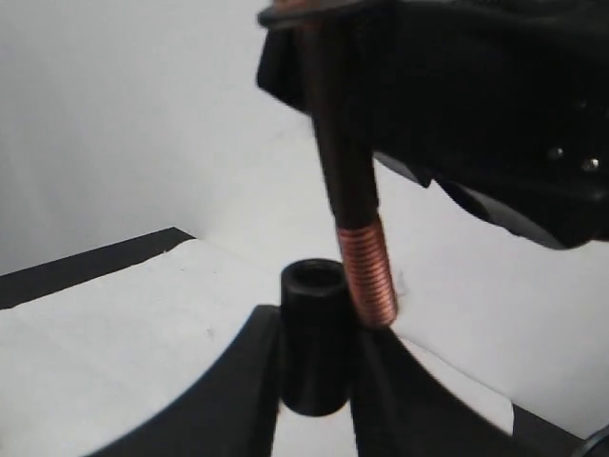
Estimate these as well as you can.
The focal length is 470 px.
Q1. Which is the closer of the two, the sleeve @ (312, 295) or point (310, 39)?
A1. point (310, 39)

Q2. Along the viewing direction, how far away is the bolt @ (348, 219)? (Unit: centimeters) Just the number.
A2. 9.2

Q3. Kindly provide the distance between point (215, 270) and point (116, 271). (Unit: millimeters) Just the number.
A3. 160

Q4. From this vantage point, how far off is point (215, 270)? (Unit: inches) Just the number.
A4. 31.7

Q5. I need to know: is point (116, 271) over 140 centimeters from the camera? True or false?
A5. false

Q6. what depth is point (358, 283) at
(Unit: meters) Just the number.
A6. 0.097

